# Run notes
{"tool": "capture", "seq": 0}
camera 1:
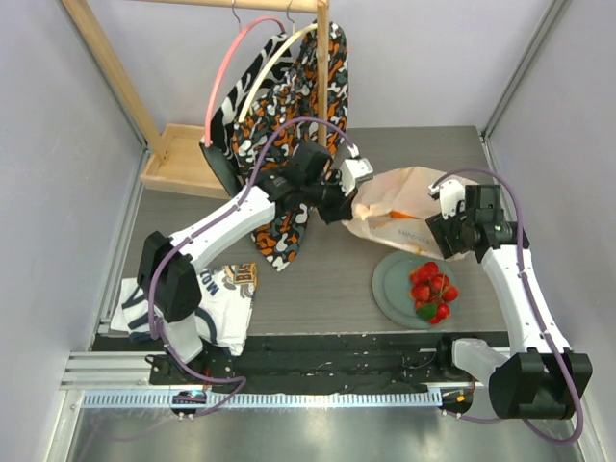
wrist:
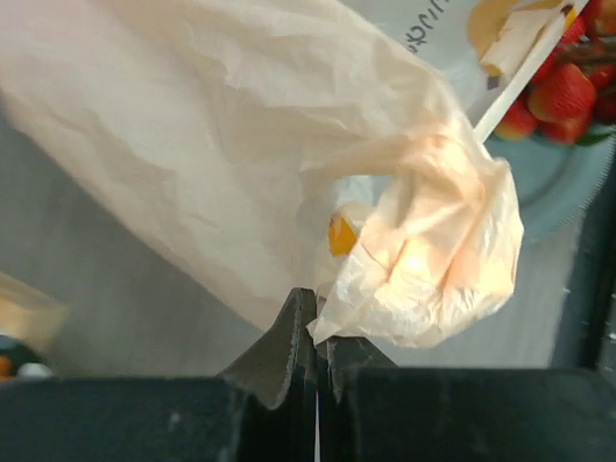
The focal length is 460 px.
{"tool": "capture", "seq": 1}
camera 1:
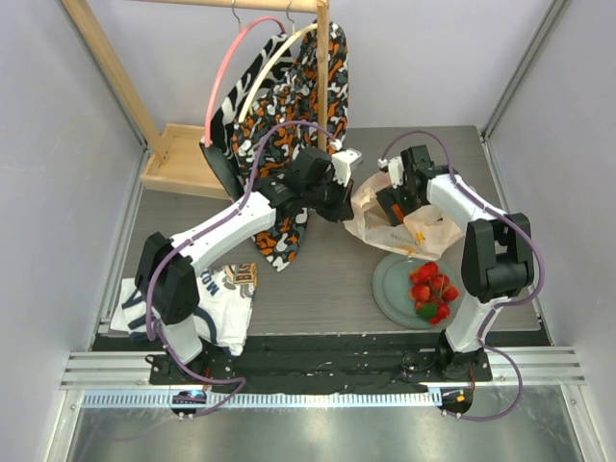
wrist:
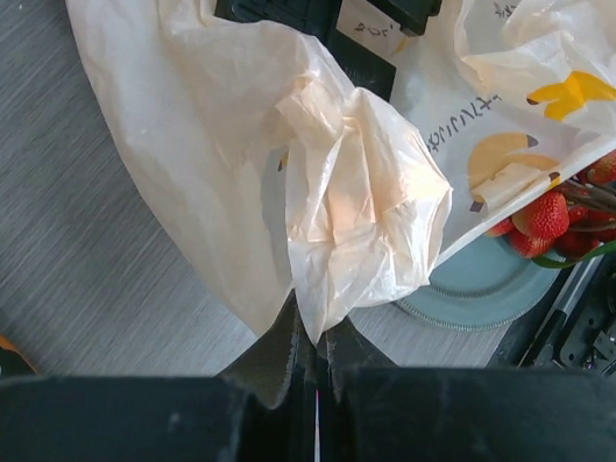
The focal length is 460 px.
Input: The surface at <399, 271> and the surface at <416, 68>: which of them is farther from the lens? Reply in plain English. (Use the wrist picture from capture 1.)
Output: The surface at <416, 68> is deeper.
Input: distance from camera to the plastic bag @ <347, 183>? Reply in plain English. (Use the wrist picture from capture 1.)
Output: It's about 12 centimetres away.
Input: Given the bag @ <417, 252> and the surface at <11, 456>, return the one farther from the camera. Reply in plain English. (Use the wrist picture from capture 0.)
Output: That's the bag @ <417, 252>.
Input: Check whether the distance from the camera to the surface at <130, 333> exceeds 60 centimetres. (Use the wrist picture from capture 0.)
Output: No
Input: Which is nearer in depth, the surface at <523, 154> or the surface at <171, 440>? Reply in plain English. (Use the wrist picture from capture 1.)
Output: Looks like the surface at <171, 440>.
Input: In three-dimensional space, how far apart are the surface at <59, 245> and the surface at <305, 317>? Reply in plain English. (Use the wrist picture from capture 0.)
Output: About 27 centimetres apart.
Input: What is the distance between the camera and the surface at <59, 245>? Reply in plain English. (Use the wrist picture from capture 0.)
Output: 33 centimetres, roughly.
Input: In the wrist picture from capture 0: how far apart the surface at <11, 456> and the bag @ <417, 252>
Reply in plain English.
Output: 9 centimetres
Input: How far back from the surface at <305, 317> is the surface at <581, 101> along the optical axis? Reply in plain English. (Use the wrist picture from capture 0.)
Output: Roughly 18 centimetres.
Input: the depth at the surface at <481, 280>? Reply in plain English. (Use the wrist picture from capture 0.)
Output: Looks like 11 centimetres.
